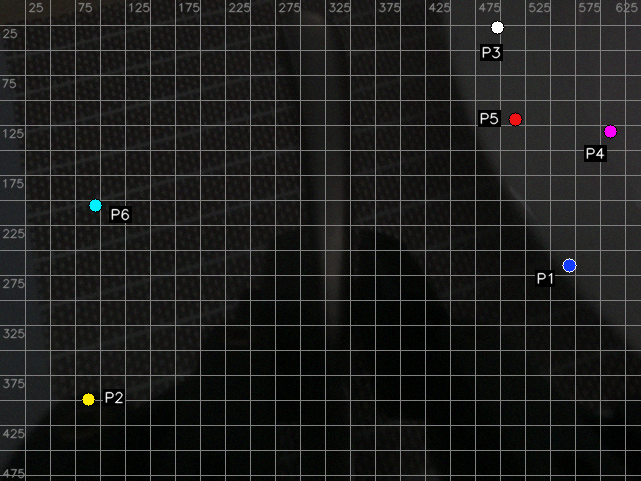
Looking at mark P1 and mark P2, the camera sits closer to mark P2.
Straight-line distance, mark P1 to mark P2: 0.084 m.
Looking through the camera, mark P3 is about 0.100 m away.
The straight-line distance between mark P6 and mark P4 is 0.140 m.
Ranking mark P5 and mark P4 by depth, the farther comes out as mark P4.
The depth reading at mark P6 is 0.114 m.
